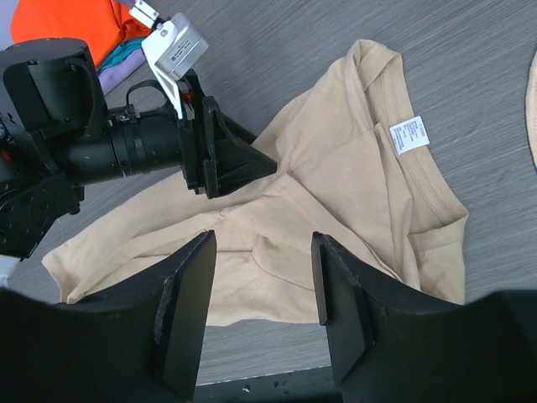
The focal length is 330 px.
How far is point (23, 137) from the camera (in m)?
0.237
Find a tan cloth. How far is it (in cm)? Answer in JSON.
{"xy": [341, 184], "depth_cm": 34.8}
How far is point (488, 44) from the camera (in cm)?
29.4
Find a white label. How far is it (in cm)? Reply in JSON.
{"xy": [409, 134], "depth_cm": 31.9}
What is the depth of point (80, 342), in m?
0.050
